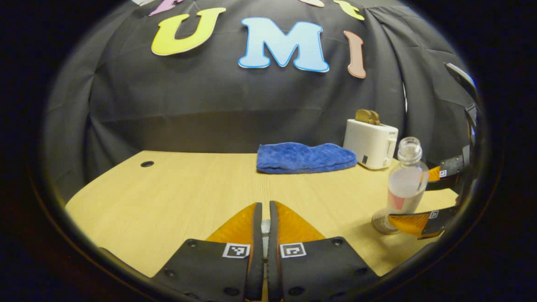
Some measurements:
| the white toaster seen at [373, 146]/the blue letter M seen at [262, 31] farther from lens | blue letter M |
